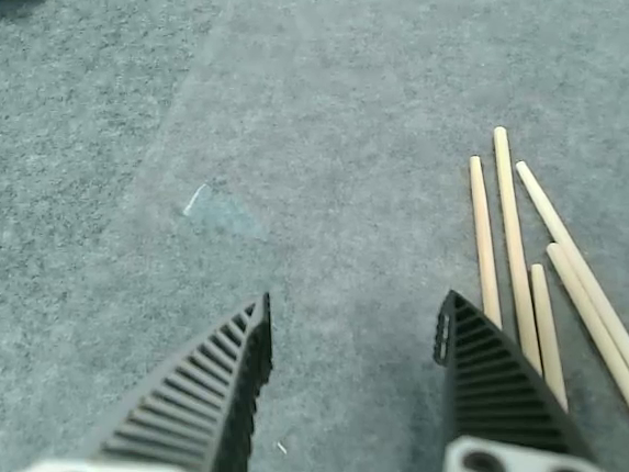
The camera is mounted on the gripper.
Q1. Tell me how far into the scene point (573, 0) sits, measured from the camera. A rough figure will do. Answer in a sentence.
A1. The camera is separated from point (573, 0) by 27 centimetres.

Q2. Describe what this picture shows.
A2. A robot gripper with two dark, ridged fingers reaches in from the bottom over a grey, felt-like surface. Several thin, pale wooden sticks lie on the right side. A faint, light bluish patch and a couple of tiny pale bits are also on the surface.

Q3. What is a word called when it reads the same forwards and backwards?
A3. It is called a palindrome.

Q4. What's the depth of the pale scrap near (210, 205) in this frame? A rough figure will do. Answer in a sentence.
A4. The range from the camera to the pale scrap near (210, 205) is 24 centimetres.

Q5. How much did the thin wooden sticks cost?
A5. Can't tell from the photo.

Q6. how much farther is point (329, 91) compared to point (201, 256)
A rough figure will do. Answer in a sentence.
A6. Behind point (201, 256), at a greater camera distance, sits point (329, 91), by 4 centimetres.

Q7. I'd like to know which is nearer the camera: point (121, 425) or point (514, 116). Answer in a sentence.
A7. When point (121, 425) and point (514, 116) are compared by distance to the camera, the closer is point (121, 425).

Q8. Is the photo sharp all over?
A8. No, it looks a little soft, and the gripper parts nearest the camera are blurry.

